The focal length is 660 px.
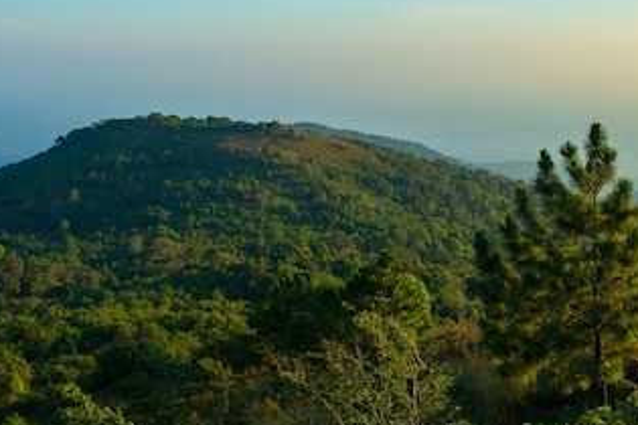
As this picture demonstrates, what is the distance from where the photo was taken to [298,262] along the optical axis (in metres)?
66.8

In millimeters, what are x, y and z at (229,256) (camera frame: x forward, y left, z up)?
(76664, 9998, -5042)

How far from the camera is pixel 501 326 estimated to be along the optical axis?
35.7 feet

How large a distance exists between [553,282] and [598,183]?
5.45 ft

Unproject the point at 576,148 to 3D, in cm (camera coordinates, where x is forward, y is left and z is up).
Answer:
(988, -392, 96)

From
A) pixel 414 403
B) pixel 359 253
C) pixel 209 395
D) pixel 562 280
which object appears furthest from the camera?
pixel 359 253

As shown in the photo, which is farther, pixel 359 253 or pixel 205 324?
pixel 359 253

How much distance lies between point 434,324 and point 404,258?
42.8 m

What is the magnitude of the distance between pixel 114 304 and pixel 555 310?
5349cm

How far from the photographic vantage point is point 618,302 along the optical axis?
32.1 ft

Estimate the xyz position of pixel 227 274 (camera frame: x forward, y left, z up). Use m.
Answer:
(65.75, 8.77, -6.11)

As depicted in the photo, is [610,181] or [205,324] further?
[205,324]

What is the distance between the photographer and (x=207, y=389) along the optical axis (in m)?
26.0

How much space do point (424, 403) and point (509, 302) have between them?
121 inches

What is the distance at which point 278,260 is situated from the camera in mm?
70209

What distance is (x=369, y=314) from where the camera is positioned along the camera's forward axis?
29.3 feet

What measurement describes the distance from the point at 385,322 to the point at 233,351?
22.9 meters

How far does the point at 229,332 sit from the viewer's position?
35449 millimetres

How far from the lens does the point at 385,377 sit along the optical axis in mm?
8122

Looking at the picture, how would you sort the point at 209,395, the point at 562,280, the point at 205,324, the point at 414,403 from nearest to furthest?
1. the point at 414,403
2. the point at 562,280
3. the point at 209,395
4. the point at 205,324

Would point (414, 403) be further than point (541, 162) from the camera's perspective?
No

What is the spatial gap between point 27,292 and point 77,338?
29.7 m

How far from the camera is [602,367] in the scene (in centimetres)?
991
